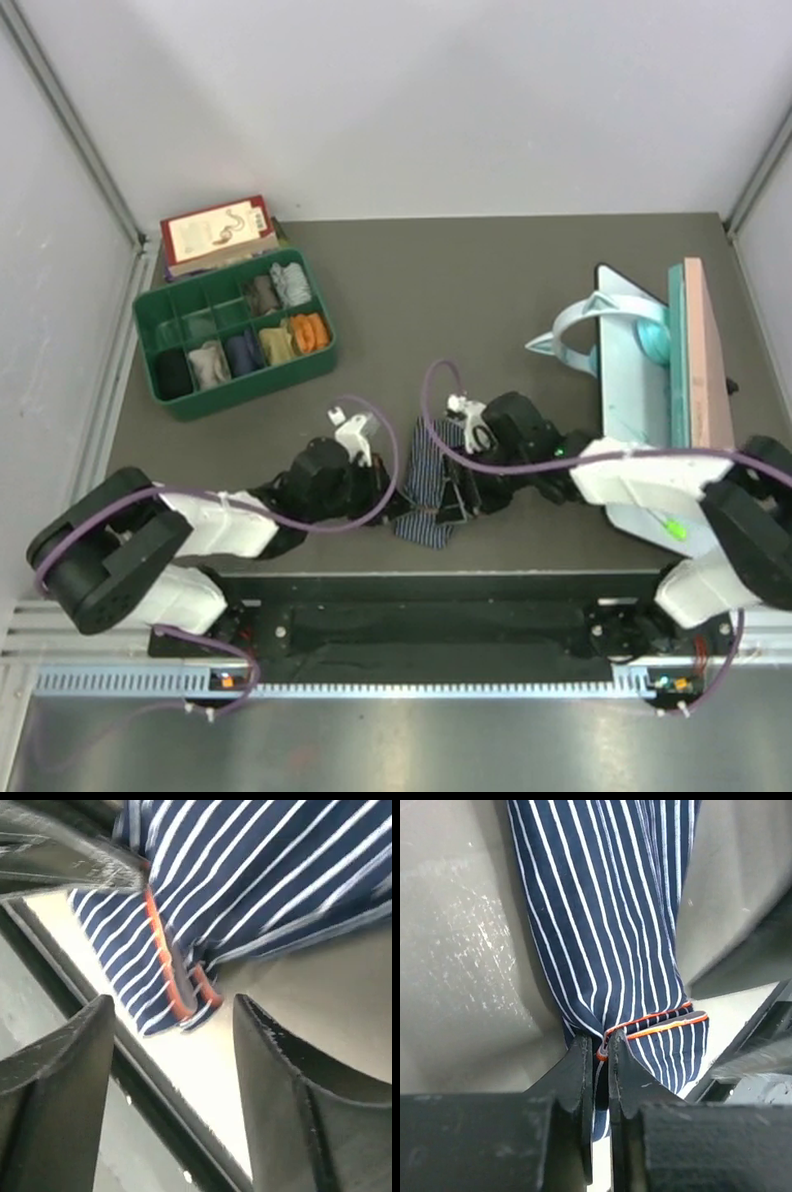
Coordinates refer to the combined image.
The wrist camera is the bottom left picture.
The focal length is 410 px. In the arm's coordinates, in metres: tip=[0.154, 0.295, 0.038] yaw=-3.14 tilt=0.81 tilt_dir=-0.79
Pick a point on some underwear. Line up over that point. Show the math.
Underwear: pixel (319, 821)
Spot straight below the gripper: (174, 1002)
Offset right in the image ≈ 0.041 m
Offset up in the image ≈ 0.066 m
Image right, in the arm's axes = (cos(yaw), sin(yaw)) = (cos(-3.14), sin(-3.14)) = (-1.000, -0.002)
Image up, in the arm's axes = (-sin(yaw), cos(yaw)) = (0.002, -1.000)
Move = offset right × image right + offset up × image up = 0.041 × (-1.000, -0.002) + 0.066 × (0.002, -1.000) = (-0.041, -0.066) m
New position = tip + move = (0.154, 0.295) + (-0.041, -0.066) = (0.113, 0.229) m
Length of the move = √((-0.041)² + (-0.066)²) = 0.078 m
Lined up before moving (within 0.02 m)? 0.078 ≥ 0.02, so no
